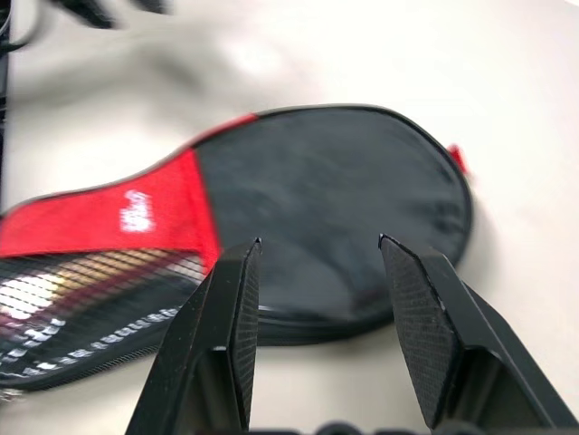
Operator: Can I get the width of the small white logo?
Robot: Just about 1.8 cm.
